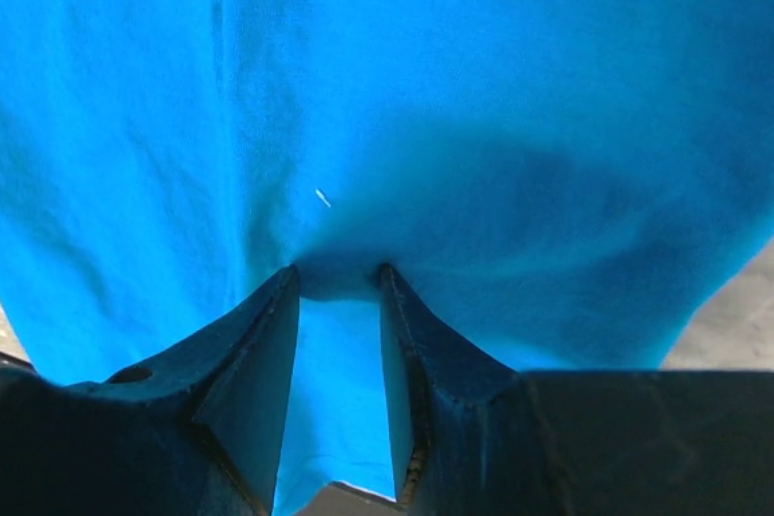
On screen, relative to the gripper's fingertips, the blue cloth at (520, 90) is higher.
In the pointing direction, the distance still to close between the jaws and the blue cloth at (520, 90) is 0.7 centimetres.
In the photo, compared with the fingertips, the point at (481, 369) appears lower.
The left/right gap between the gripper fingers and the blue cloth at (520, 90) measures 3.9 centimetres to the right.
